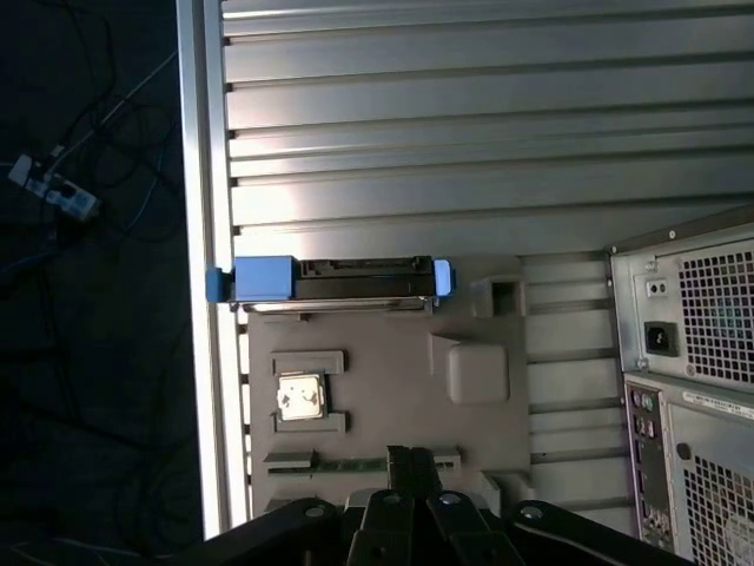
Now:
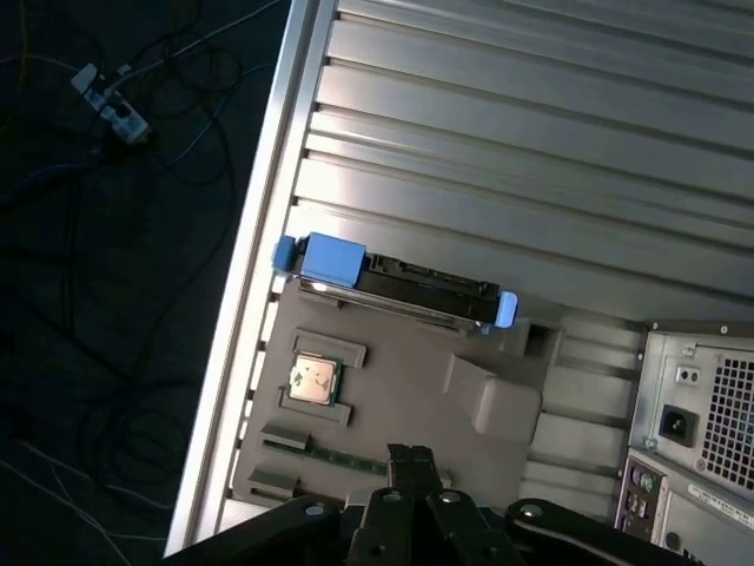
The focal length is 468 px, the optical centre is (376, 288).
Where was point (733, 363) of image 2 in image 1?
[691, 264]
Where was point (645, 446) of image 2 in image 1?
[638, 367]
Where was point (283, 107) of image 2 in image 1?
[199, 144]
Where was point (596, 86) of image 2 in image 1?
[494, 37]
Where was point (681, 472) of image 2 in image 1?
[674, 382]
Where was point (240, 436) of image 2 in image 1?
[248, 472]
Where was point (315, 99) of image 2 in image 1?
[227, 128]
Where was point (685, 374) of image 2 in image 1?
[654, 288]
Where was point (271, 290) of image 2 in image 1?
[238, 323]
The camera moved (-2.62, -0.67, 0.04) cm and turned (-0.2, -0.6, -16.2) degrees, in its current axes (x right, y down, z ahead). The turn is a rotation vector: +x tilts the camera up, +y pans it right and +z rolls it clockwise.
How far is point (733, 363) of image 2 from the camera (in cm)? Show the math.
In image 1: (691, 264)
Lens distortion: small
Without the rotation = (691, 264) rotated by (0.2, 0.6, 16.2) degrees = (692, 352)
Parallax in x = 692 - 733 = -41 px
Pixels from centre = 692 - 376 = 316 px
Depth = (focal length · move right - pixels from centre · move ahead) / parallax = (468 · (-2.62) - 316 · 0.04) / (-41) = (-1226.16 - 12.64) / (-41) = -1238.8 / (-41) = 30.2 cm
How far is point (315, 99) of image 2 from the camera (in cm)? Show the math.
In image 1: (227, 128)
Lens distortion: small
Without the rotation = (227, 128) rotated by (0.2, 0.6, 16.2) degrees = (283, 92)
Parallax in x = 283 - 315 = -32 px
Pixels from centre = 283 - 376 = -93 px
Depth = (focal length · move right - pixels from centre · move ahead) / parallax = (468 · (-2.62) - (-93) · 0.04) / (-32) = (-1226.16 - (-3.72)) / (-32) = -1222.44 / (-32) = 38.2 cm
